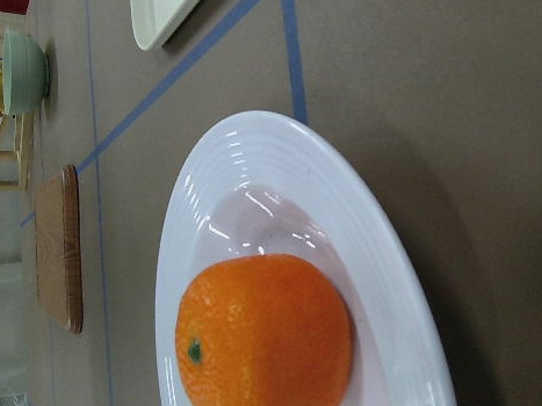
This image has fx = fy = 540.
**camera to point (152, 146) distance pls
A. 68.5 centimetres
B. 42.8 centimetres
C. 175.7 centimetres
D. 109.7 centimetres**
B.

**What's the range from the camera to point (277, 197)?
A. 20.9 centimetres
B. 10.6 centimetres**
A.

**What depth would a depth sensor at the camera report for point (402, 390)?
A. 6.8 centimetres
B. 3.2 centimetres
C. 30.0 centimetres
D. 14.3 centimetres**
D.

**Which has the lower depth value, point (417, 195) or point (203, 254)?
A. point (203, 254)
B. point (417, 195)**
B.

